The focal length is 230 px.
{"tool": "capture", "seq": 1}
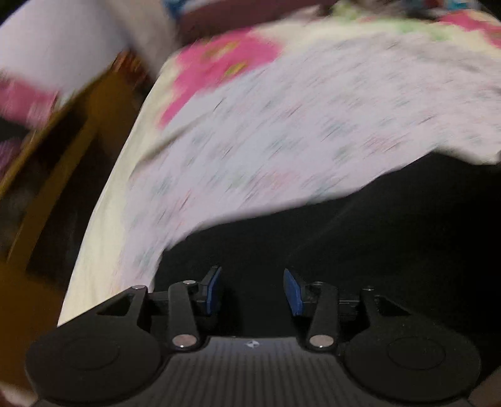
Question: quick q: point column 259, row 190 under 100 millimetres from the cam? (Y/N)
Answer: N.

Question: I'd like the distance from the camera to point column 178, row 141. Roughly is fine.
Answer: 335 millimetres.

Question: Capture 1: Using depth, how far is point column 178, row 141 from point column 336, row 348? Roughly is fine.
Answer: 347 millimetres.

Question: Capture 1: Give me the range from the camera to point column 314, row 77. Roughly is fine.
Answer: 339 millimetres.

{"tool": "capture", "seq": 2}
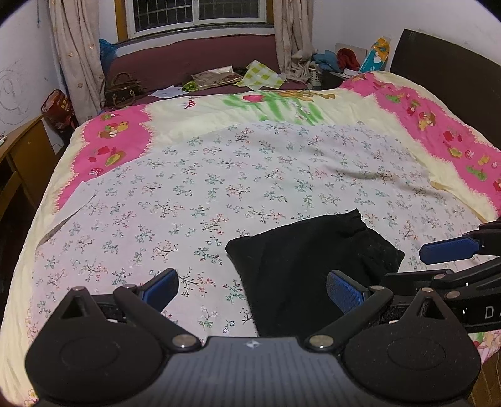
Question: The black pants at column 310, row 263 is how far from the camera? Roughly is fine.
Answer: 333 millimetres.

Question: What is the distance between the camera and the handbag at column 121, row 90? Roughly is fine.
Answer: 1435 millimetres.

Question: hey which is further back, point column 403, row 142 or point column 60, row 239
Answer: Point column 403, row 142.

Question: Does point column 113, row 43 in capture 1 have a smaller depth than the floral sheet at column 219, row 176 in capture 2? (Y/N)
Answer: N.

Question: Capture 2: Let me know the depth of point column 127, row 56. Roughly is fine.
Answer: 1441 millimetres.

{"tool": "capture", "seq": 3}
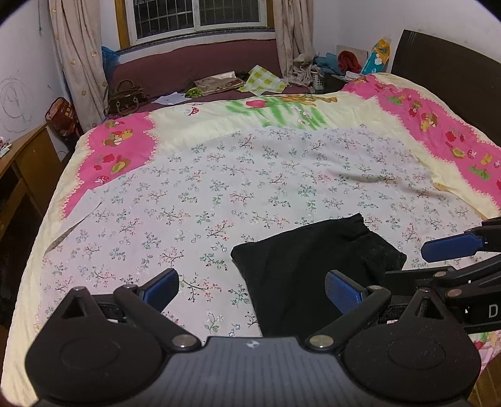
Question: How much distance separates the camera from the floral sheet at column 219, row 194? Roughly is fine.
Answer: 539 millimetres.

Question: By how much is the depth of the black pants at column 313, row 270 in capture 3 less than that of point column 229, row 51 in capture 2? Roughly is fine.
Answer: 1310 millimetres.

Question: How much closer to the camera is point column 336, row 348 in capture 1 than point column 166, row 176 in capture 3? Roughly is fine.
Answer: 536 millimetres.

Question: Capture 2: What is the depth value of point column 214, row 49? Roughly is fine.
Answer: 1610 millimetres.

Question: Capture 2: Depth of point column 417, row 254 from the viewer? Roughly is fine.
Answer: 394 millimetres.

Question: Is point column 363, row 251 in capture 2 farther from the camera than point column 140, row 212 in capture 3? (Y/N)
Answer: N.

